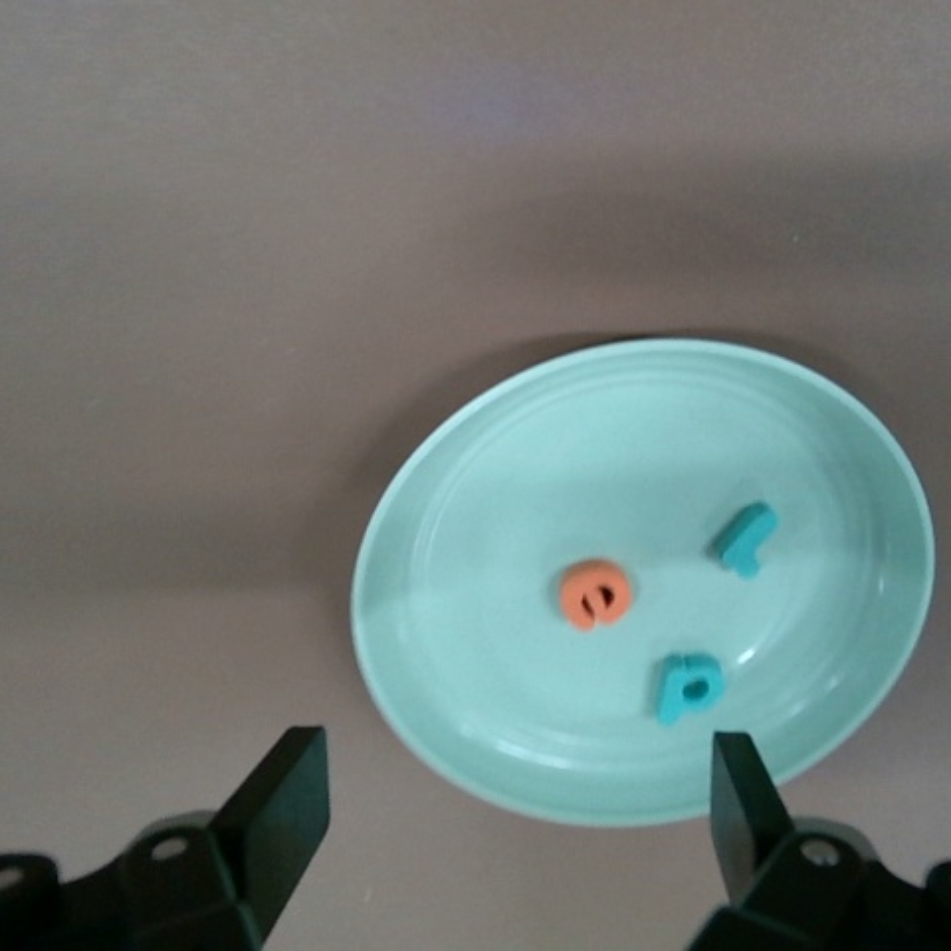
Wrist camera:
What offset, measured in the gripper's frame, separates the fingertips from the blue plate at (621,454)?
(A) left by 2.7 cm, down by 5.6 cm, forward by 10.1 cm
(B) left by 2.7 cm, up by 5.6 cm, forward by 10.1 cm
(C) right by 2.7 cm, down by 5.6 cm, forward by 10.1 cm
(D) right by 2.7 cm, up by 5.6 cm, forward by 10.1 cm
Answer:
(D) right by 2.7 cm, up by 5.6 cm, forward by 10.1 cm
